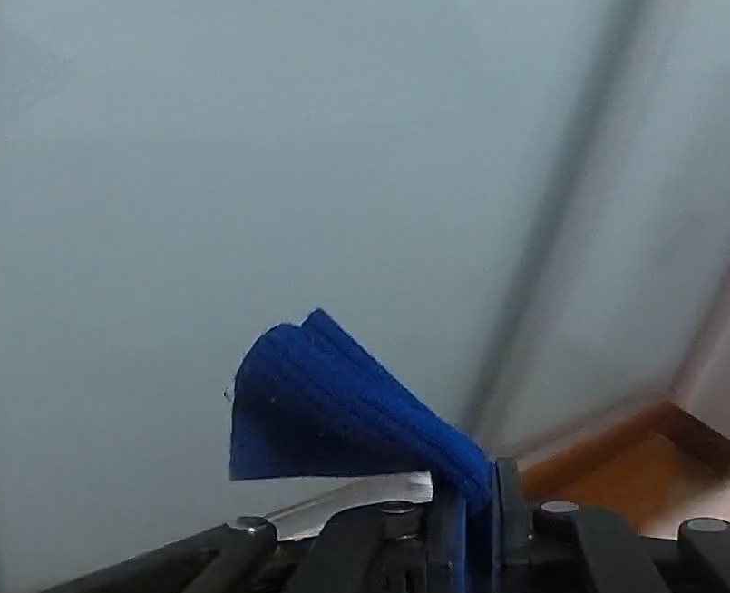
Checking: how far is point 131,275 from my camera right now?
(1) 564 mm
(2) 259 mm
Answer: (1)
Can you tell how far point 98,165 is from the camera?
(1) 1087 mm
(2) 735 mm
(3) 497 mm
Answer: (3)
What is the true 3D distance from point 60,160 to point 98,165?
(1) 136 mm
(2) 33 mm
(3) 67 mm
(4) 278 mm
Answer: (2)
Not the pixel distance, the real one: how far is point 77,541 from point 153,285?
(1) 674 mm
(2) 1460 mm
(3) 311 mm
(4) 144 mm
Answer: (3)
